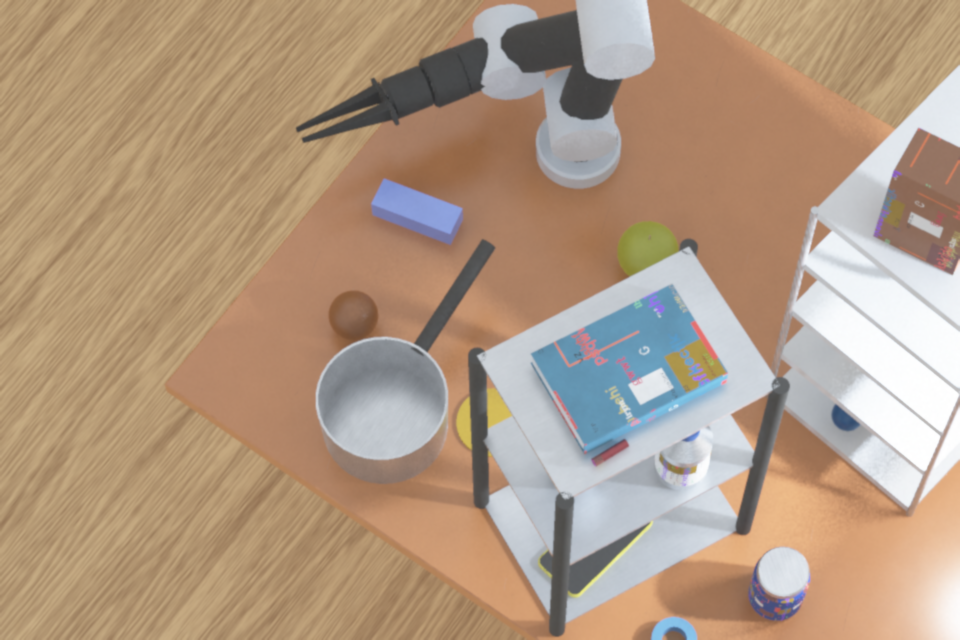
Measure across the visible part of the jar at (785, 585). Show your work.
True size ≈ 6.7 cm
Edge pixels: (753, 574), (805, 592)
Apparent size = √((805 − 753)² + (592 − 574)²) = 55 px
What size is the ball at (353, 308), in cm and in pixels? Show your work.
True size ≈ 6.5 cm
Edge pixels: (353, 290), (353, 339)
Apparent size = 339 − 290 = 49 px
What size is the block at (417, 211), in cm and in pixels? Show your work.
True size ≈ 12.0 cm
Edge pixels: (376, 196), (458, 227)
Apparent size = √((458 − 376)² + (227 − 196)²) = 88 px
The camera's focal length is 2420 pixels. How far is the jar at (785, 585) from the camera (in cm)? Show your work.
Distance = focal length × true size / apparent size = 2420 × 6.7 / 55 = 294.8 cm
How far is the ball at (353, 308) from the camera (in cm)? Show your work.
Distance = focal length × true size / apparent size = 2420 × 6.5 / 49 = 321.0 cm
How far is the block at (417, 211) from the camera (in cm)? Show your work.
Distance = focal length × true size / apparent size = 2420 × 12.0 / 88 = 330.0 cm
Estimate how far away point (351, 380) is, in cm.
321.4
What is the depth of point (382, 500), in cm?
314.8
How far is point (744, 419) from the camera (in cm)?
318.9
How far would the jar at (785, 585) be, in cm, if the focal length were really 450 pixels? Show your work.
Distance = focal length × true size / apparent size = 450 × 6.7 / 55 = 54.8 cm
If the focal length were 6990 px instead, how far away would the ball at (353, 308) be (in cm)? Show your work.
Distance = focal length × true size / apparent size = 6990 × 6.5 / 49 = 927.2 cm
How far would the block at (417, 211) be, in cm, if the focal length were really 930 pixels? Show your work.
Distance = focal length × true size / apparent size = 930 × 12.0 / 88 = 126.8 cm
